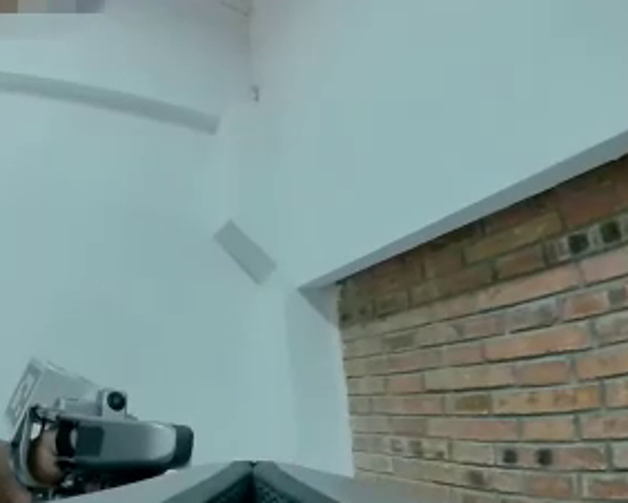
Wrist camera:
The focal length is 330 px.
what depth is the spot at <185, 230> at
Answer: 1092 millimetres
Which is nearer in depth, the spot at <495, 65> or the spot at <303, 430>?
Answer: the spot at <495, 65>
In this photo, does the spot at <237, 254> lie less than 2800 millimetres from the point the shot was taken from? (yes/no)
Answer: yes
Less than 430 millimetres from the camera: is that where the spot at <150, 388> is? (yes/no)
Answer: no
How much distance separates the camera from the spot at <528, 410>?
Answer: 613 millimetres
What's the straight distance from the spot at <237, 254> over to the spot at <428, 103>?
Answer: 742 millimetres
